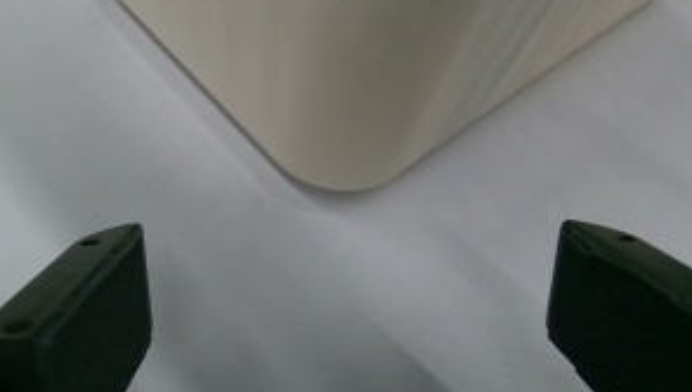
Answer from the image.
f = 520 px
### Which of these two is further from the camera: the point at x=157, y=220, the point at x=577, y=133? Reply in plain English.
The more distant is the point at x=577, y=133.

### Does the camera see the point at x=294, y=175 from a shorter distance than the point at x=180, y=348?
no

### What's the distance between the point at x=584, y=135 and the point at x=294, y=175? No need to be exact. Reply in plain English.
It's about 4 inches.

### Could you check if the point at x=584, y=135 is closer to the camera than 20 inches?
yes

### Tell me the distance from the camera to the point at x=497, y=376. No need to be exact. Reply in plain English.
The camera is 5 inches from the point at x=497, y=376.

